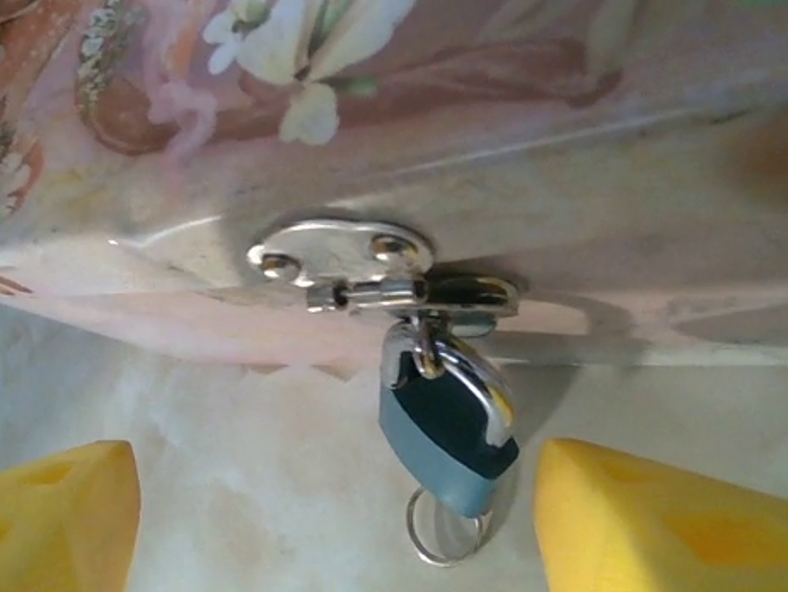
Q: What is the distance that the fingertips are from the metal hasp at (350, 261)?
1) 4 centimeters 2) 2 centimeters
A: 1
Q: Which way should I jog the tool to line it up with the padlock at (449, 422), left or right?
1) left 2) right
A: 2
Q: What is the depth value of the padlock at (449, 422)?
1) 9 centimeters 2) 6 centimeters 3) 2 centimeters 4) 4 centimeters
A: 1
